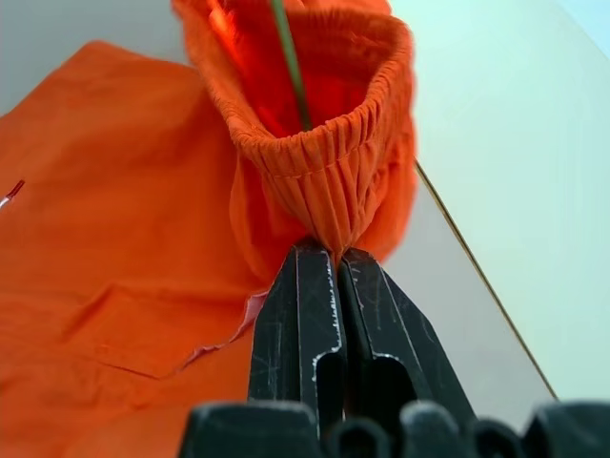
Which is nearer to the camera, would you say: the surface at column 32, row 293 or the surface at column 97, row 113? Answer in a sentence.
It looks like the surface at column 32, row 293 is nearer.

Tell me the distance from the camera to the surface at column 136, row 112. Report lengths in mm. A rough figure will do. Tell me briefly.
226 mm from the camera.

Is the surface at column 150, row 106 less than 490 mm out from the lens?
yes

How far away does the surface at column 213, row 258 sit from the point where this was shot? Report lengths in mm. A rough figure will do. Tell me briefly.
Maybe 201 mm.

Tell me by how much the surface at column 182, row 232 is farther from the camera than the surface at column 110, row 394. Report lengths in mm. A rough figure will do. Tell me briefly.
By about 36 mm.

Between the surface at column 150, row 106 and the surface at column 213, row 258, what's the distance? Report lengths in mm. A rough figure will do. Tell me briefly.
Estimated: 105 mm.

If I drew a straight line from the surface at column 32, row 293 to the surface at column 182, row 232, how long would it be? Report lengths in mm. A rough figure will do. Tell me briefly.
That's roughly 78 mm.

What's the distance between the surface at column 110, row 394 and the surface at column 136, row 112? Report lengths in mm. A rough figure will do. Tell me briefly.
Estimated: 157 mm.

